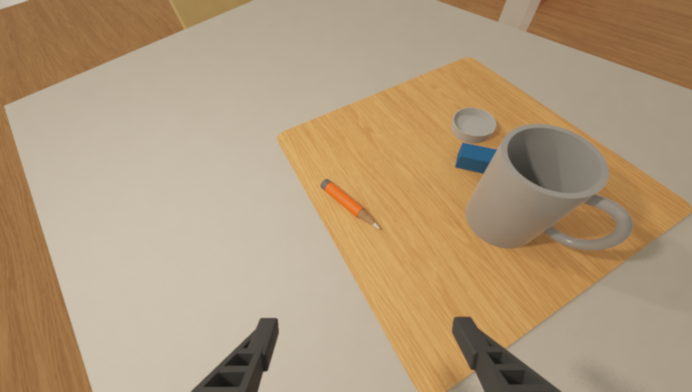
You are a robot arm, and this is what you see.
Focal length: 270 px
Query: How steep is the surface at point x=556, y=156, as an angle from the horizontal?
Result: About 89 deg
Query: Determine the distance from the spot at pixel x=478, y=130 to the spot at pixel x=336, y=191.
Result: About 222 millimeters
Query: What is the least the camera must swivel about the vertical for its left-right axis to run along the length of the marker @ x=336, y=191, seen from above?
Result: About 45 deg
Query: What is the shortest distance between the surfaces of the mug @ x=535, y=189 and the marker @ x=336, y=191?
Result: About 101 millimeters
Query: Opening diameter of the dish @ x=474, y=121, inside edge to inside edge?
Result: About 54 millimeters
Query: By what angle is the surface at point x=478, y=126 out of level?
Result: About 0 deg
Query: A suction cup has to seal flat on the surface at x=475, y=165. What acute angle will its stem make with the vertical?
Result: About 90 deg
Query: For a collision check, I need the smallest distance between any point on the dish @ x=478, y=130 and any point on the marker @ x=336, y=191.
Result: About 174 millimeters
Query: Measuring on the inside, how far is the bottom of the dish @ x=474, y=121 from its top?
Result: About 12 millimeters
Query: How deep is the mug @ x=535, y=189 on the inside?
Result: About 103 millimeters
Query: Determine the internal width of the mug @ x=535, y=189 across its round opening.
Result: About 70 millimeters
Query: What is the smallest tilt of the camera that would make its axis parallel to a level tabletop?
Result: About 57 deg
